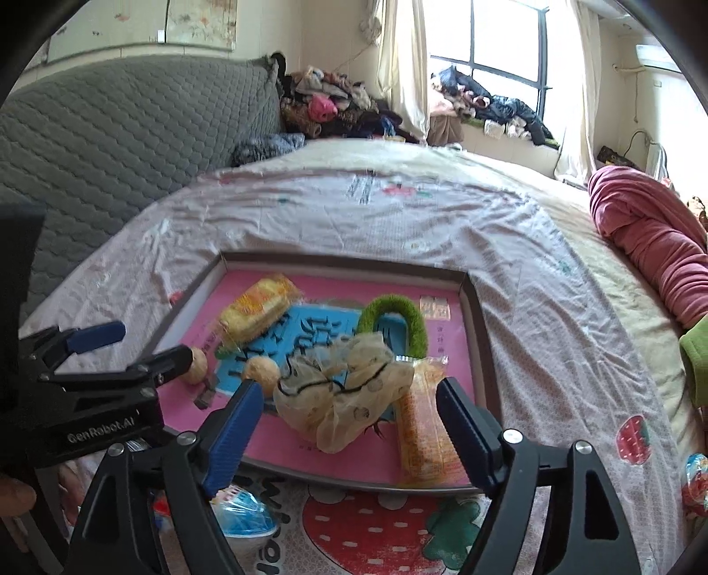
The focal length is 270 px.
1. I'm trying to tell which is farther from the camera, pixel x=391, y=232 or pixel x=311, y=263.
pixel x=391, y=232
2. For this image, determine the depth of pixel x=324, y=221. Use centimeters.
40.8 centimetres
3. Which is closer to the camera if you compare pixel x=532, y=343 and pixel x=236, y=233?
pixel x=532, y=343
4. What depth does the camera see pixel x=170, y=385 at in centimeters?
20.3 centimetres
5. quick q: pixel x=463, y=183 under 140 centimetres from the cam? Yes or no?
yes
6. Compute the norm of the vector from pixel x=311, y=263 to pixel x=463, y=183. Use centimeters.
55.2 centimetres
